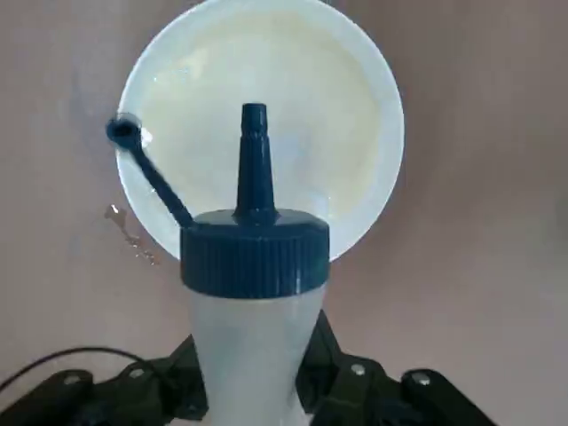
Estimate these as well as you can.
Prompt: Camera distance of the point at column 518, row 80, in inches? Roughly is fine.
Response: 10in

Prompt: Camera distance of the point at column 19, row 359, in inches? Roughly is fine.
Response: 10in

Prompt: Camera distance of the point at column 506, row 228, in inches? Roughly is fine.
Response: 13in

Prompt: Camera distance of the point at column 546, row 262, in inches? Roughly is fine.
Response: 14in

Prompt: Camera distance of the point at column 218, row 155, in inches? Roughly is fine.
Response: 9in

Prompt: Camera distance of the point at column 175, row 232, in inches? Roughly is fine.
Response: 9in

